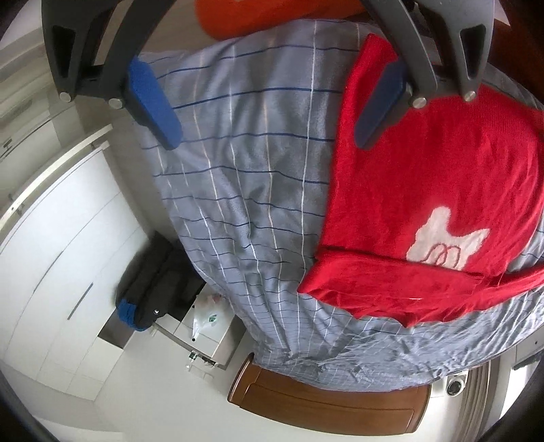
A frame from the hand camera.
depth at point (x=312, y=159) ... 22.5 centimetres
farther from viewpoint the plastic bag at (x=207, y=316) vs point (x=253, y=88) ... the plastic bag at (x=207, y=316)
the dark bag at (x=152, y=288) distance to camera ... 151.4 centimetres
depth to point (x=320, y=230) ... 29.1 centimetres
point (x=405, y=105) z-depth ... 6.5 centimetres
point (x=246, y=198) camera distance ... 31.2 centimetres
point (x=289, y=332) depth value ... 67.0 centimetres
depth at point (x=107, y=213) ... 140.0 centimetres
